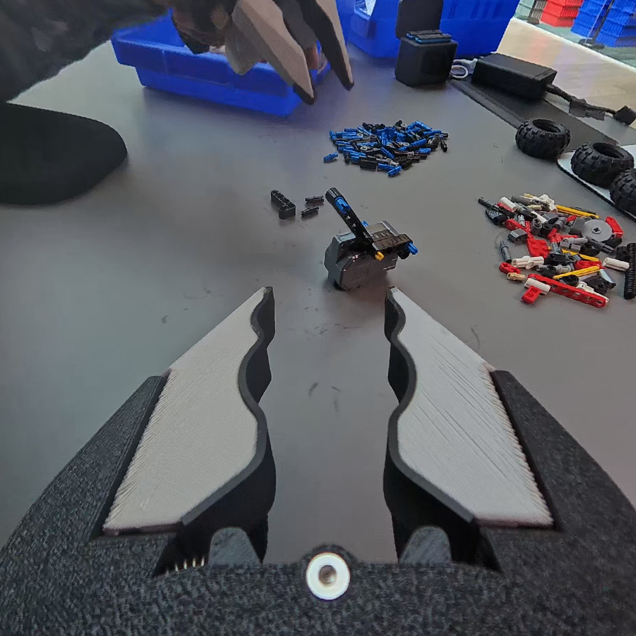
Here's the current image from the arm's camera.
front-most of the spot at (611, 540), the grey assembly near (363, 257): the spot at (611, 540)
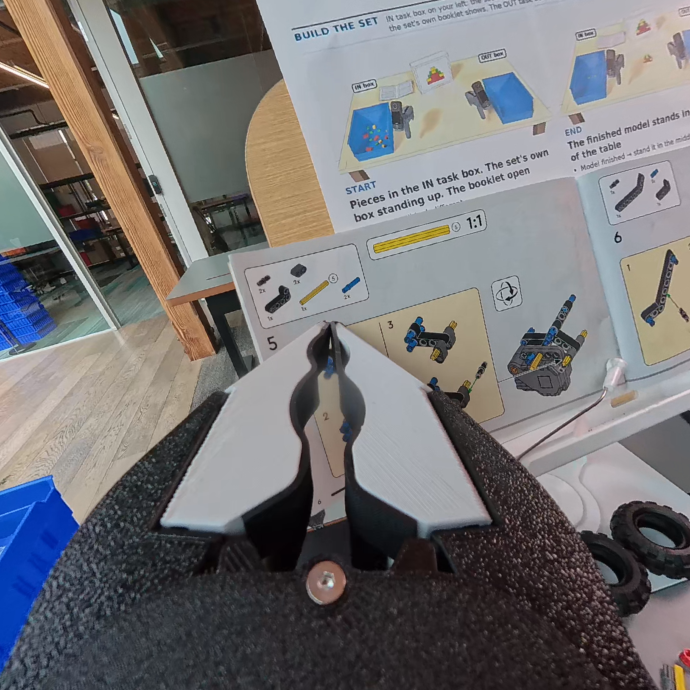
front-most of the spot at (301, 264), the spot at (502, 346): the spot at (301, 264)
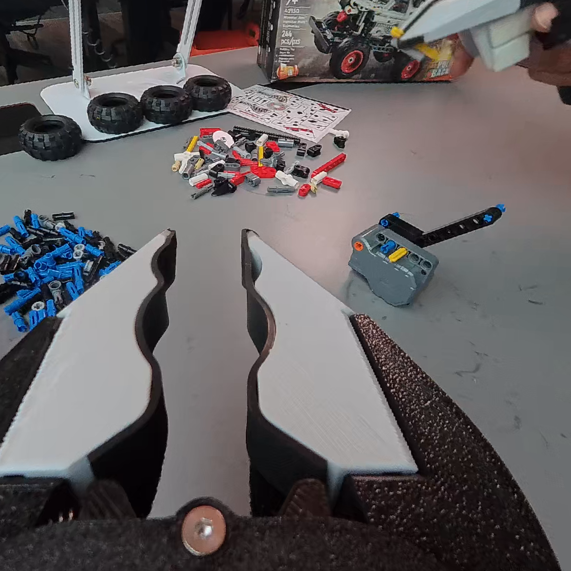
front-most of the sticker sheet near (289, 110), the black beam near (459, 228): the black beam
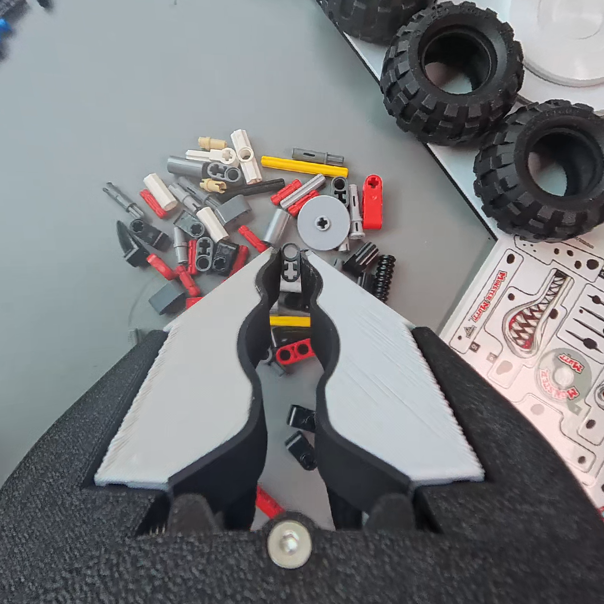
front-most of the spot at (531, 508), the spot at (573, 163): the spot at (531, 508)
